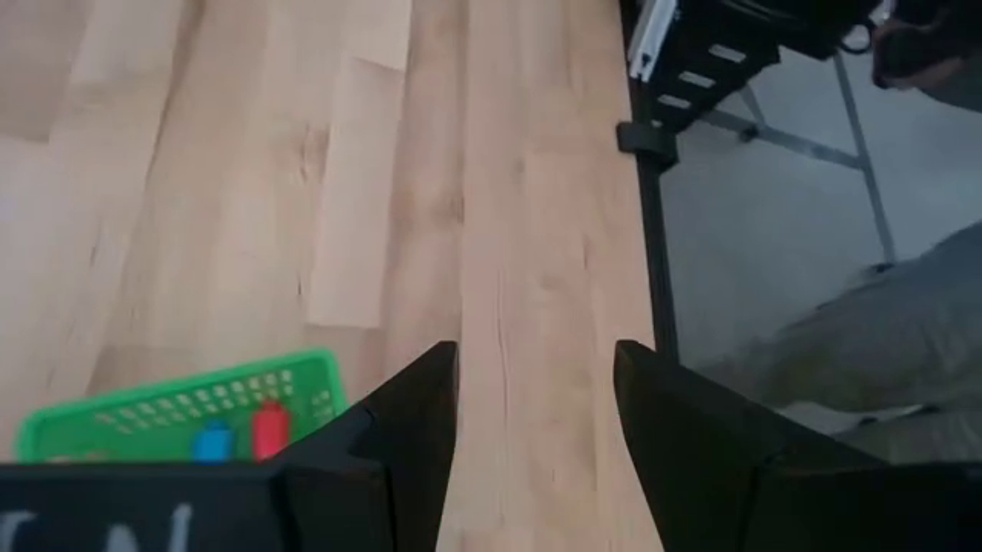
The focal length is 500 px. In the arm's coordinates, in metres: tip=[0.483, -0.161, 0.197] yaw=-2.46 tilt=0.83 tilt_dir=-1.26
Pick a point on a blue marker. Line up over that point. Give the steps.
Blue marker: at (212, 442)
Going straight down, the gripper lands at: (386, 444)
Error right in the image ≈ -0.086 m
Error up in the image ≈ -0.004 m
Image right, in the arm's axes = (cos(yaw), sin(yaw)) = (cos(-2.46), sin(-2.46)) = (-0.777, -0.630)
Image up, in the arm's axes = (-sin(yaw), cos(yaw)) = (0.630, -0.777)
Move = error right × image right + error up × image up = -0.086 × (-0.777, -0.630) + (-0.004) × (0.630, -0.777) = (0.064, 0.057) m
Goal = tip + move = (0.483, -0.161) + (0.064, 0.057) = (0.547, -0.104) m
Distance to move = √(0.064² + 0.057²) = 0.086 m
Lined up to begin with (within 0.02 m)? 0.086 ≥ 0.02, so no
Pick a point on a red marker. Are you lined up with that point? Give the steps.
Red marker: at (270, 420)
Going straight down, the gripper lands at: (386, 444)
Error right in the image ≈ -0.061 m
Error up in the image ≈ 0.007 m
Image right, in the arm's axes = (cos(yaw), sin(yaw)) = (cos(-2.46), sin(-2.46)) = (-0.777, -0.630)
Image up, in the arm's axes = (-sin(yaw), cos(yaw)) = (0.630, -0.777)
Move = error right × image right + error up × image up = -0.061 × (-0.777, -0.630) + 0.007 × (0.630, -0.777) = (0.052, 0.033) m
Goal = tip + move = (0.483, -0.161) + (0.052, 0.033) = (0.535, -0.128) m
Distance to move = √(0.052² + 0.033²) = 0.062 m
Lined up (within 0.02 m)? 0.062 ≥ 0.02, so no
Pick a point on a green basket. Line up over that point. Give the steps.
Green basket: at (138, 423)
Going straight down, the gripper lands at: (386, 444)
Error right in the image ≈ -0.115 m
Error up in the image ≈ 0.002 m
Image right, in the arm's axes = (cos(yaw), sin(yaw)) = (cos(-2.46), sin(-2.46)) = (-0.777, -0.630)
Image up, in the arm's axes = (-sin(yaw), cos(yaw)) = (0.630, -0.777)
Move = error right × image right + error up × image up = -0.115 × (-0.777, -0.630) + 0.002 × (0.630, -0.777) = (0.091, 0.071) m
Goal = tip + move = (0.483, -0.161) + (0.091, 0.071) = (0.574, -0.090) m
Distance to move = √(0.091² + 0.071²) = 0.115 m
Lined up to begin with (within 0.02 m)? 0.115 ≥ 0.02, so no
